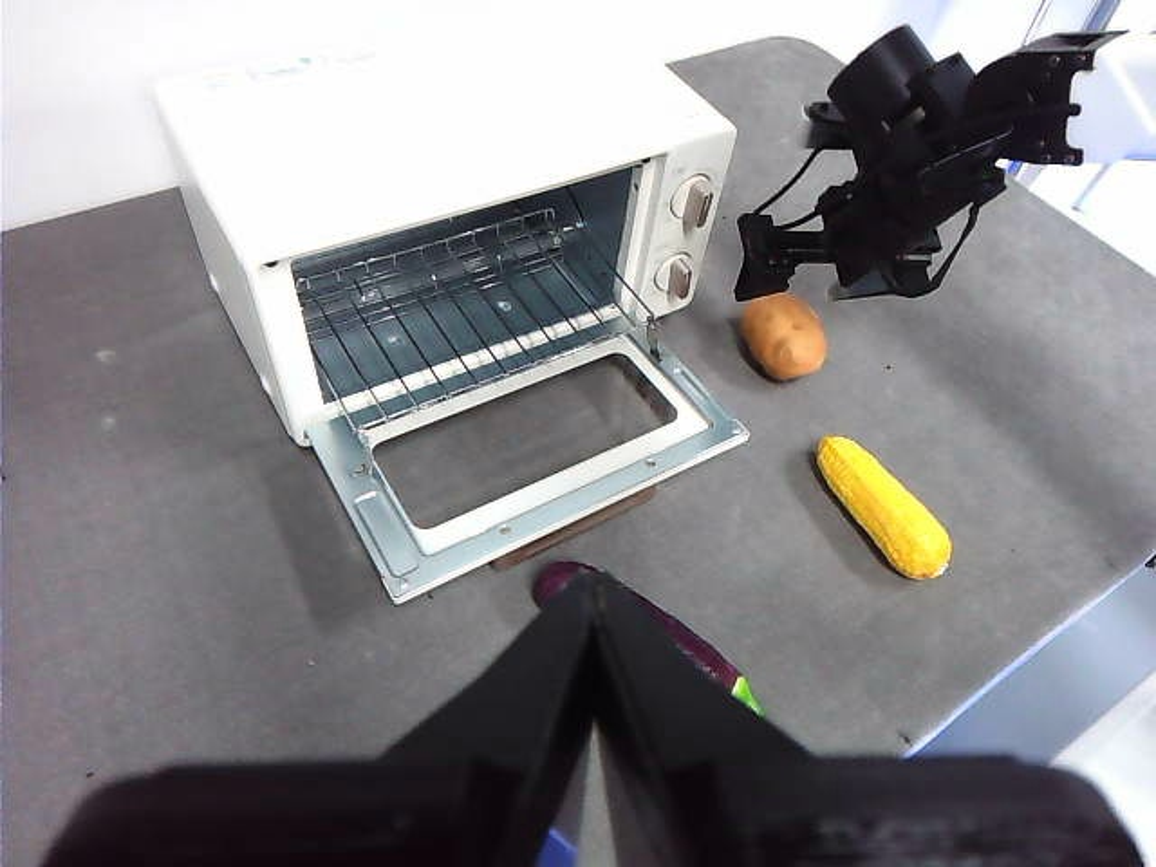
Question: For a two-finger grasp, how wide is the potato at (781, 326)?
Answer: ~0.063 metres

